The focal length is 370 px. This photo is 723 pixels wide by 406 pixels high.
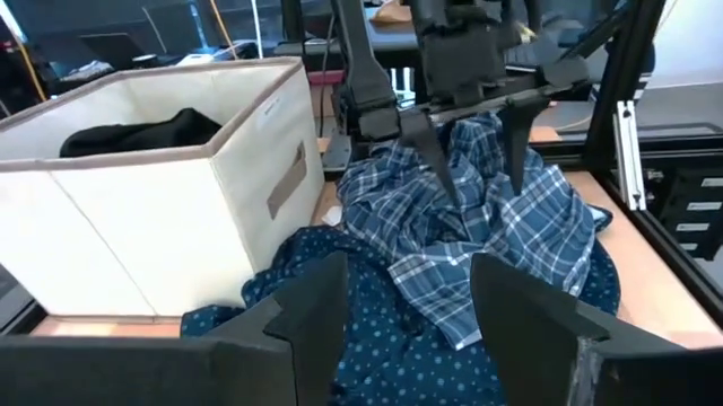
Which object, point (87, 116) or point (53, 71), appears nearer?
point (87, 116)

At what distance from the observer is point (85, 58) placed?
88.02 inches

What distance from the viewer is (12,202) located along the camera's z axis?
0.320 meters

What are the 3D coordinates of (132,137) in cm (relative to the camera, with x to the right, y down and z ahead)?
(-24.9, -7.6, 38.9)

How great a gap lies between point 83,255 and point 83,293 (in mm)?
71

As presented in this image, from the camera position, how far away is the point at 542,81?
279 mm

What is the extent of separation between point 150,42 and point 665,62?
13.186 feet

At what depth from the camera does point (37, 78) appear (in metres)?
1.849

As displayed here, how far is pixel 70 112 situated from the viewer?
1.546 ft

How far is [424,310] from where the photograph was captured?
327 millimetres

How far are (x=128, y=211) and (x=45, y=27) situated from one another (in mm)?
3773

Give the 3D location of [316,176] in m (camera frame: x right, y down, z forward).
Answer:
(-0.076, -0.049, 0.578)

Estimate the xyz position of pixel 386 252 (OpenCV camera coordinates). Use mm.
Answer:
(24, 49, 400)

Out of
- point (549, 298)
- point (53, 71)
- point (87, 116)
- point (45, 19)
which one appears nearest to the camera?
point (549, 298)

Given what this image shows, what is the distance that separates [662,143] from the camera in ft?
2.026

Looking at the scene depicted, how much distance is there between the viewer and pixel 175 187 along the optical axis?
0.962 ft

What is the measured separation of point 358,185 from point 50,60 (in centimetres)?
271.3

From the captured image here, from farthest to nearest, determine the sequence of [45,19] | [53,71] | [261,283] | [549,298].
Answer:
[45,19] > [53,71] > [261,283] > [549,298]

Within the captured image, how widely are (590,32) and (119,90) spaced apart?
0.691 metres

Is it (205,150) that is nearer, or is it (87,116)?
(205,150)

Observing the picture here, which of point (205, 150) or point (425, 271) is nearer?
point (205, 150)

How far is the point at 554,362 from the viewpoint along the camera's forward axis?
63 mm

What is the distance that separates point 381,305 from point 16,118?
1.502ft
